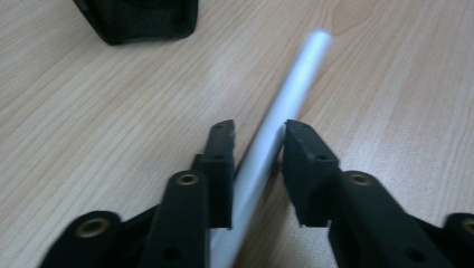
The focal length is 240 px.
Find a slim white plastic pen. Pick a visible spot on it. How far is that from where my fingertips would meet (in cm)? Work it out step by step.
Where the fingertips would meet: pixel (257, 150), depth: about 11.4 cm
Slim white plastic pen: pixel (283, 112), depth: about 10.2 cm
Forward = object depth - fingertip depth = 10.2 - 11.4 = -1.2 cm
Right of the fingertips: about 1.0 cm
Down from the fingertips: about -1.7 cm
Distance = sqrt(forward^2 + right^2 + down^2) = sqrt((-1.2)^2 + 1.0^2 + (-1.7)^2) = 2.3 cm
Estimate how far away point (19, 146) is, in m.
0.12
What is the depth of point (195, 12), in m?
0.14
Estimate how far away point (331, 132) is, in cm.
11.9
